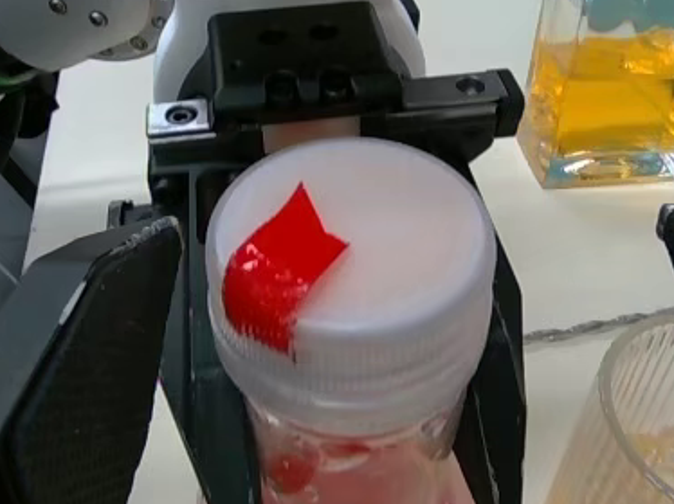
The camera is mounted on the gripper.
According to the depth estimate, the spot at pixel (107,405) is 7.5 cm from the camera.
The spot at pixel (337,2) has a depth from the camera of 13.5 cm.
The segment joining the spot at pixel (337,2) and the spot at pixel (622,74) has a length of 28.0 cm.
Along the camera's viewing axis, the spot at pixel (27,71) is 24.9 cm out.
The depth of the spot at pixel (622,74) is 36.6 cm.
